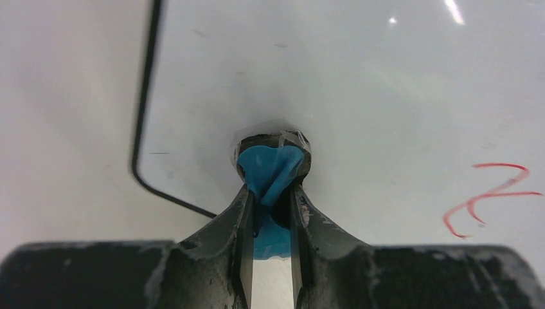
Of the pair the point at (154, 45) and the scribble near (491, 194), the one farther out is the scribble near (491, 194).
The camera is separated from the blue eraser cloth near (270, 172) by 12.4 centimetres.
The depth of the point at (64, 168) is 20.0 centimetres.
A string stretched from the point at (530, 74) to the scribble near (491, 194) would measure 6.6 centimetres.
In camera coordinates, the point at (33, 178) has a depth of 19.4 centimetres.
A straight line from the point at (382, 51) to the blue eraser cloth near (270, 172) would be 6.9 centimetres long.
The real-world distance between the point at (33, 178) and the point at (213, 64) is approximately 16.9 centimetres.
